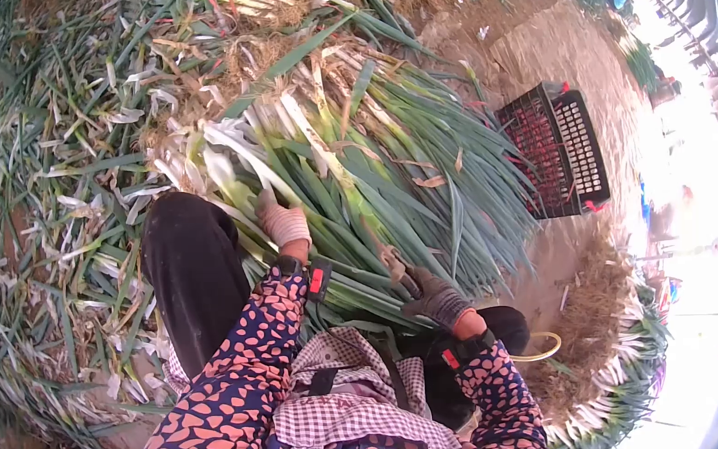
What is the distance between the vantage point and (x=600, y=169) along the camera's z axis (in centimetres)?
86.7

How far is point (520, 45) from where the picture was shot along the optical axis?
47.34 inches

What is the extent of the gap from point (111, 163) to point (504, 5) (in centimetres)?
217.0

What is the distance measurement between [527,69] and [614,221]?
1.205m

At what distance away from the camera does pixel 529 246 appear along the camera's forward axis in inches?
41.20

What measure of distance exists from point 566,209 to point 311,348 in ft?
3.071

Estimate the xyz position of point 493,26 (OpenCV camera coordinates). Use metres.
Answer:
(0.753, -1.055, 1.136)

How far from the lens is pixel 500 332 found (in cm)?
51.3

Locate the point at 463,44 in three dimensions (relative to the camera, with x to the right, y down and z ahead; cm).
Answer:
(48.8, -80.9, 104.0)

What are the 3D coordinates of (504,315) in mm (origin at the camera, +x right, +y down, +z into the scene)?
(310, 198, 527)

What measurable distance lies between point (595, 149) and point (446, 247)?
0.862 metres

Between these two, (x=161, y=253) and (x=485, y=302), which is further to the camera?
(x=485, y=302)

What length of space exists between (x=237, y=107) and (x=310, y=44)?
24.7cm

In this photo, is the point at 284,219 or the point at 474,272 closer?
the point at 284,219

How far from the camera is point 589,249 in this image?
4.009 ft

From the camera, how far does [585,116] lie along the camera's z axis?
0.861 metres

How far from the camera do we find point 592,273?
3.595ft

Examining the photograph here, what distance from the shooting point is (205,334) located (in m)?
0.295

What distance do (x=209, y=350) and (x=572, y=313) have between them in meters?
1.473

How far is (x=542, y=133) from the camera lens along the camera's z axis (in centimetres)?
94.1

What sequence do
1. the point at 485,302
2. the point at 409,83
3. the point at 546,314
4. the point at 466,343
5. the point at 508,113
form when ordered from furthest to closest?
the point at 546,314, the point at 508,113, the point at 485,302, the point at 409,83, the point at 466,343

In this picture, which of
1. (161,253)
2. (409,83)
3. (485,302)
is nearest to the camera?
(161,253)

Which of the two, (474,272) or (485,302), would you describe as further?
(485,302)
